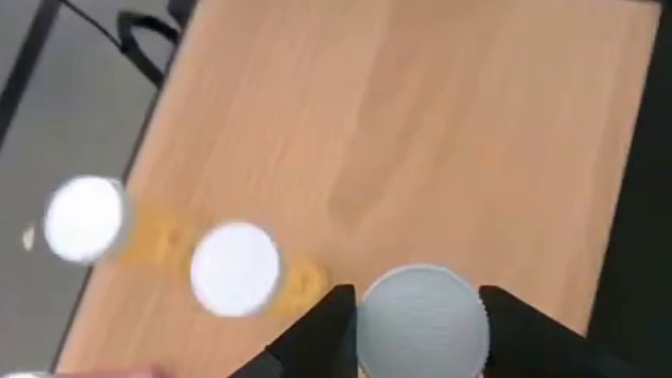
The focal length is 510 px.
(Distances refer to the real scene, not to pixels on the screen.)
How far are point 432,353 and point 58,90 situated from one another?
148.2 centimetres

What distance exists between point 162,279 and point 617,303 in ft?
0.629

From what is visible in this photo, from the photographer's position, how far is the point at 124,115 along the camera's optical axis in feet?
4.236

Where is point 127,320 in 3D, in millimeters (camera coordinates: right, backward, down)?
(-85, -211, 54)

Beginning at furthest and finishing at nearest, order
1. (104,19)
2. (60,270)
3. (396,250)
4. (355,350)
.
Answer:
1. (104,19)
2. (60,270)
3. (396,250)
4. (355,350)

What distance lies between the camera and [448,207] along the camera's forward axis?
193mm

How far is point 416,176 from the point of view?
0.653ft

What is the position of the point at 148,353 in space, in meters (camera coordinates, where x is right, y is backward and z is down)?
(-0.075, -0.205, 0.066)

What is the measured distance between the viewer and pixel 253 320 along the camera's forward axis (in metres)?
0.199

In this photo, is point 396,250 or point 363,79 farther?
point 363,79

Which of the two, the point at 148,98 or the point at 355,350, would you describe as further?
the point at 148,98

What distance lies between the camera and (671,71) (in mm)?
227

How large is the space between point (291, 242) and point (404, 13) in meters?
0.108

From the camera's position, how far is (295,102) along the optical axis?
8.68 inches

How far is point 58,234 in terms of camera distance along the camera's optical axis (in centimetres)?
15.6

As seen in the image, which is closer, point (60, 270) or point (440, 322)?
point (440, 322)

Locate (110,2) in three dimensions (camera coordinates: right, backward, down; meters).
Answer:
(-0.573, -1.381, -0.475)

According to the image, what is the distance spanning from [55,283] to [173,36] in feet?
2.071

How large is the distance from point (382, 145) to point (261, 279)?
0.090m

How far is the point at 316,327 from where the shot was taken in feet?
0.276

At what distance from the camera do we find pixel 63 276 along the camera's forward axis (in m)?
1.214

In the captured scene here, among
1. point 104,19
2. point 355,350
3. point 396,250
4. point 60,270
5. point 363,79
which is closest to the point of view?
point 355,350
